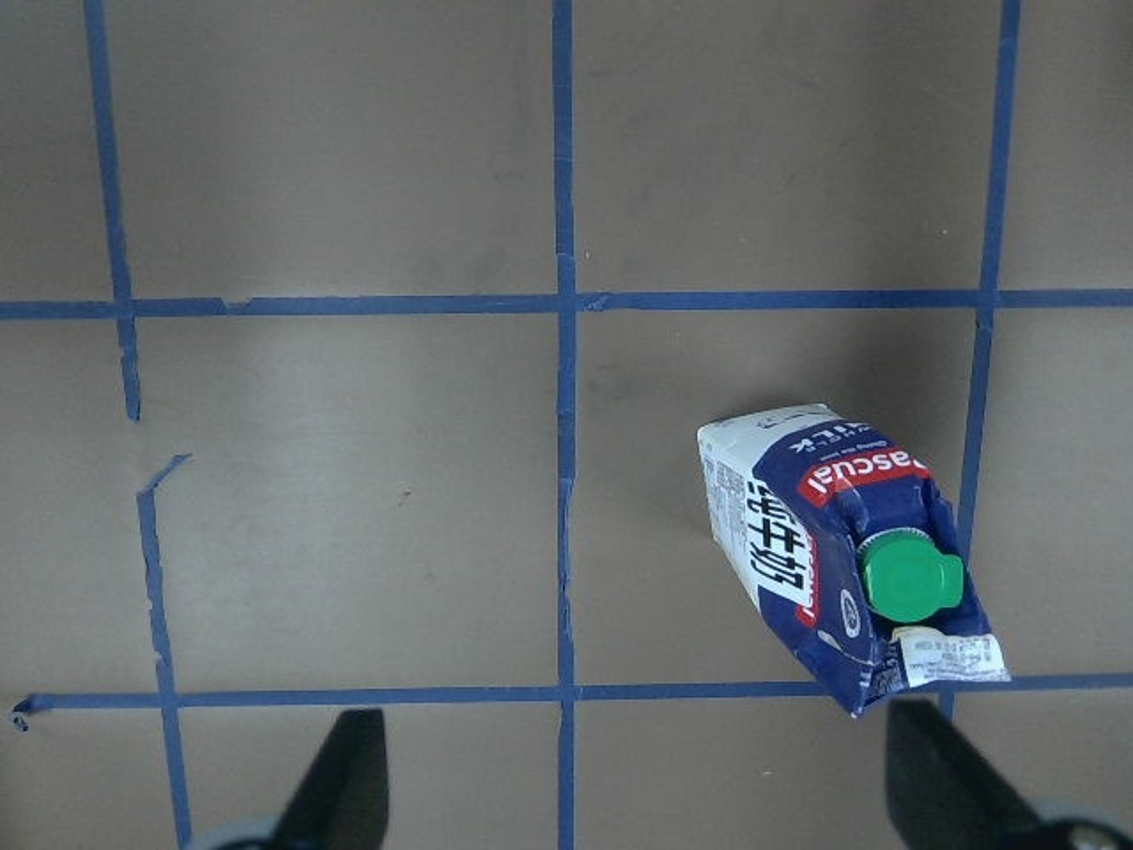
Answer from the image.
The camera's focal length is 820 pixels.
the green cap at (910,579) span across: 3 cm.
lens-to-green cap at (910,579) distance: 29 cm.
